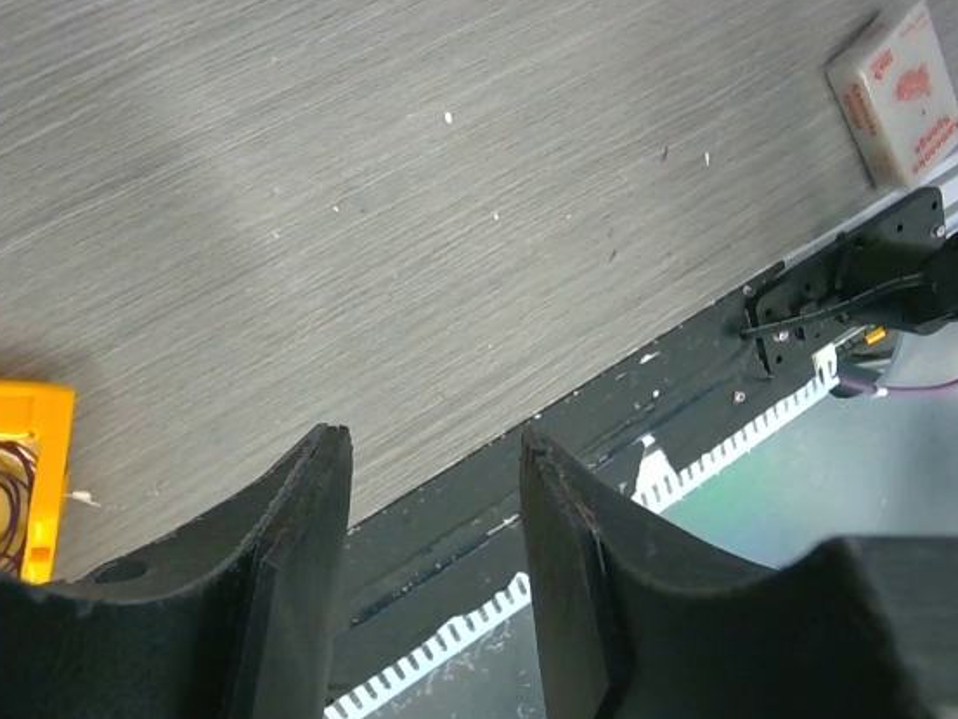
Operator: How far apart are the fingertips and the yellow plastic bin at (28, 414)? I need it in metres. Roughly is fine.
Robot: 0.23
